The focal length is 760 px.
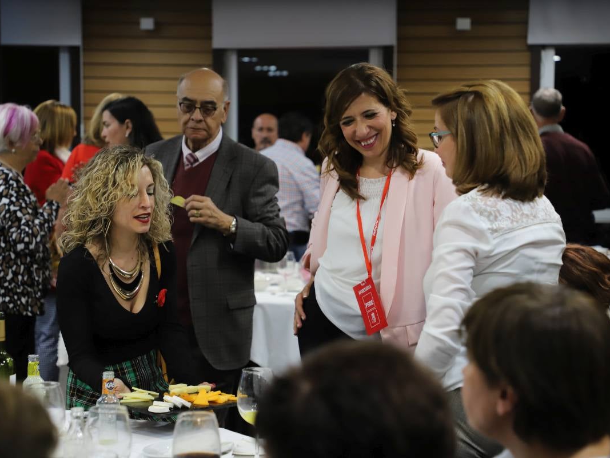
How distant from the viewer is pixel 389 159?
254 centimetres

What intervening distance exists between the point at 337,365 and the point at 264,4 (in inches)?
275

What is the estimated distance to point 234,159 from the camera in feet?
10.8

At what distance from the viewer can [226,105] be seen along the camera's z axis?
3393mm

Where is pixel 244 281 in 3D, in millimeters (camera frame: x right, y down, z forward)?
(-263, 227, 3285)

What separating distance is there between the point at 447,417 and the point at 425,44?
23.0 ft

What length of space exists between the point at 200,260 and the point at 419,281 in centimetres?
116

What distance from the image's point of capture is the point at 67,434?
1.64m

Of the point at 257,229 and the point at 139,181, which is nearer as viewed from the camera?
the point at 139,181

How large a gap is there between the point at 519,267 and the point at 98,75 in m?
6.55

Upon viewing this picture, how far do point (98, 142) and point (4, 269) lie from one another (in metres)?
1.31

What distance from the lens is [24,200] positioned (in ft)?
12.8

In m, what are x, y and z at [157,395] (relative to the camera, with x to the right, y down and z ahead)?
(-0.40, 0.45, 2.05)

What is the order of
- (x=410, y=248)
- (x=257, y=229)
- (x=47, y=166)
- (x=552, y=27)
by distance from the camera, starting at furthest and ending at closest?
1. (x=552, y=27)
2. (x=47, y=166)
3. (x=257, y=229)
4. (x=410, y=248)

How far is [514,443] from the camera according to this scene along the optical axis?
1242 millimetres

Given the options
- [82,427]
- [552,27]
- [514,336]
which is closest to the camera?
[514,336]

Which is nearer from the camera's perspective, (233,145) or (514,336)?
(514,336)

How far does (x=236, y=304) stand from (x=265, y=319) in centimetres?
89

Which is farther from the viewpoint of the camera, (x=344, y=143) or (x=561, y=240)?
(x=344, y=143)

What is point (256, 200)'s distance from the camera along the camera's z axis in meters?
3.30

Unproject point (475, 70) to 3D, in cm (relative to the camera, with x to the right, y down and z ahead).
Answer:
(169, -157, 747)

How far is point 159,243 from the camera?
9.03ft

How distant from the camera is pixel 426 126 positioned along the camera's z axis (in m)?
7.53
